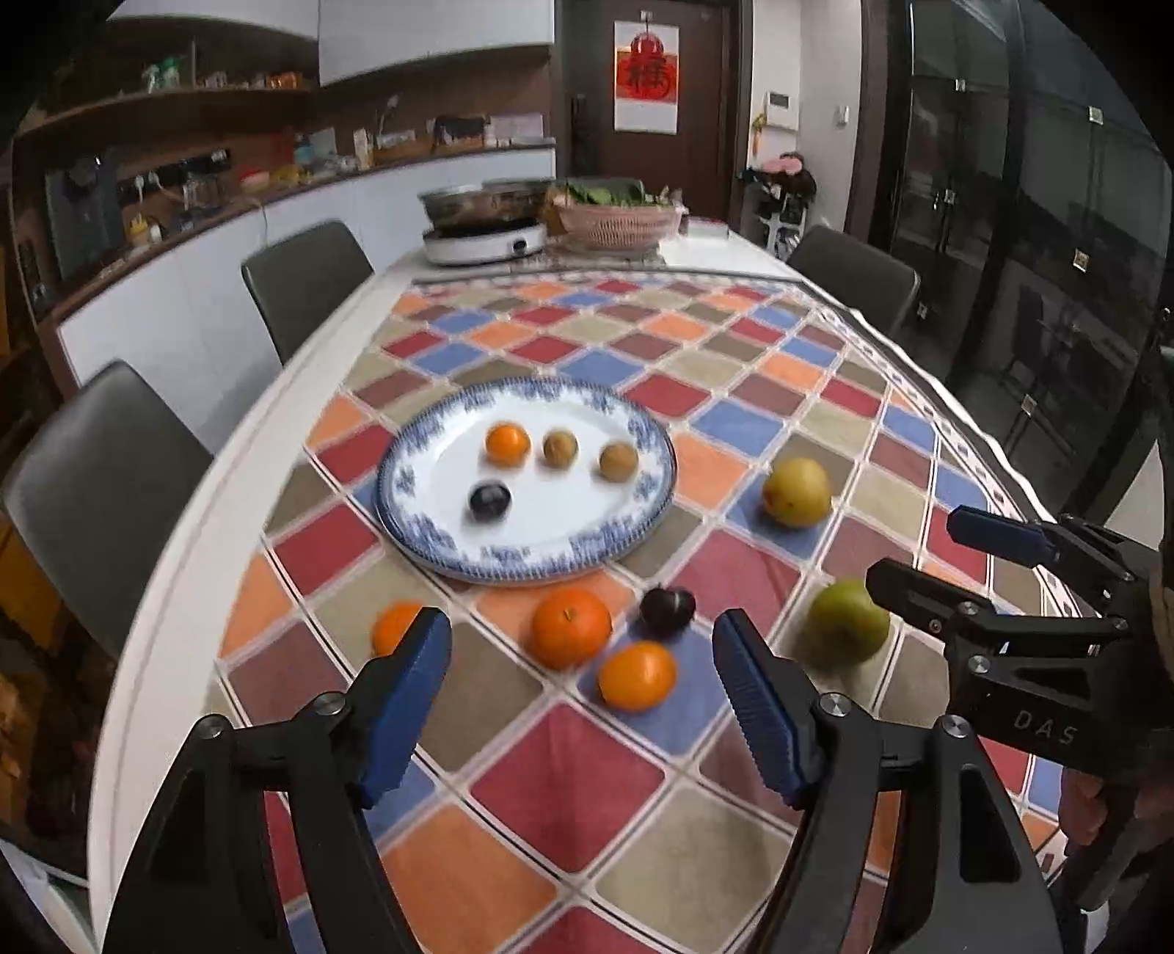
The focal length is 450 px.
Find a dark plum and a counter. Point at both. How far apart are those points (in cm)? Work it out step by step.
Dark plum: at (666, 607), depth ≈ 22.5 cm
Counter: at (221, 529), depth ≈ 29.0 cm
Offset in the image plane ≈ 34.8 cm
Depth offset = 29.0 - 22.5 = 6.5 cm
Total distance = sqrt(offset in the image plane^2 + depth offset^2) = sqrt(34.8^2 + 6.5^2) = 35.4 cm
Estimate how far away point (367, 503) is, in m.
0.311
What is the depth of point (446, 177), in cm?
150.4
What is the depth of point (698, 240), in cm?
93.8
